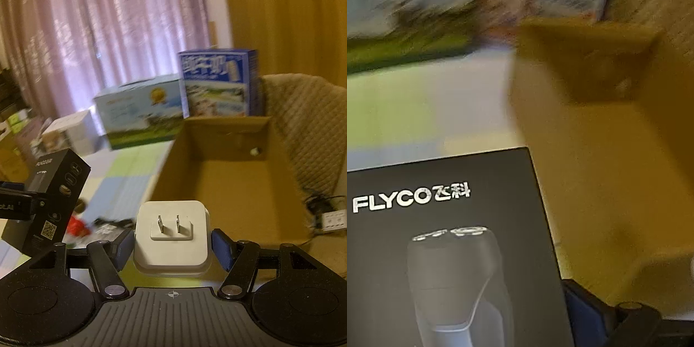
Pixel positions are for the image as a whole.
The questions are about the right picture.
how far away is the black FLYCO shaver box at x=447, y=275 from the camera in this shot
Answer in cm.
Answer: 12.9
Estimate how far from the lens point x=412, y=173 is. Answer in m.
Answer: 0.146
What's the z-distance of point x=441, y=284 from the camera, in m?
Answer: 0.127
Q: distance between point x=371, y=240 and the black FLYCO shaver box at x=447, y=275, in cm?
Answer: 2.9
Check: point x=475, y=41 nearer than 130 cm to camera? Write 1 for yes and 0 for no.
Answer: 1
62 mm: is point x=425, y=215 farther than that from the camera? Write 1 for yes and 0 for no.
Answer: 1
